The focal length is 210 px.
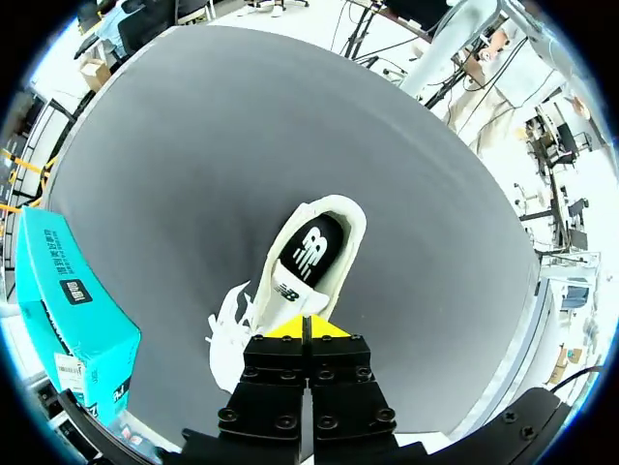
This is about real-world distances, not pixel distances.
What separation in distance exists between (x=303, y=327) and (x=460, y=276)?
14.57 inches

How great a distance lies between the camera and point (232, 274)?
0.263 meters

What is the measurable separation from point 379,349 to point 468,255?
255mm

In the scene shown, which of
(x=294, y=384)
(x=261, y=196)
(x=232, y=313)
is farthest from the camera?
(x=261, y=196)

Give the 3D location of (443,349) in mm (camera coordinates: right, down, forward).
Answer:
(268, 221, 294)

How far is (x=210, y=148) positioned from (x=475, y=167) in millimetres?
558

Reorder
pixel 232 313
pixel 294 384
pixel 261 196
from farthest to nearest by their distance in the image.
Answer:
pixel 261 196, pixel 232 313, pixel 294 384

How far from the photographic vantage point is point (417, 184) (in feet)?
1.021

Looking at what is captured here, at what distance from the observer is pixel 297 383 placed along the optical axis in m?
0.061

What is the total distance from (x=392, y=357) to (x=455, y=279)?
186 mm

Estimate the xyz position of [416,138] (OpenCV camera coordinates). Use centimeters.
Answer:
(21.0, -19.3, 32.2)

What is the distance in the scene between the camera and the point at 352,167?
11.71 inches

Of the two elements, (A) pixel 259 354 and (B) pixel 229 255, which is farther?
(B) pixel 229 255

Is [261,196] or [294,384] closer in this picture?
[294,384]

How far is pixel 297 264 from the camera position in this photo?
239mm

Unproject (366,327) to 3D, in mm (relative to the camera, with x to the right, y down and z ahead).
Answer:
(88, 136, 279)

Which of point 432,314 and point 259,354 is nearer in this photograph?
point 259,354

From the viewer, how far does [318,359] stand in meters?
0.069

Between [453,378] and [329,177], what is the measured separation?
1.669 ft

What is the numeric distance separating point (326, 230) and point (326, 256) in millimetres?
31

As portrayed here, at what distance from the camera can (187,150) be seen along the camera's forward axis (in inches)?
10.56

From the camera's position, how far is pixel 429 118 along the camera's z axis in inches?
13.19

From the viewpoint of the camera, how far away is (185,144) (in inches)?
10.57
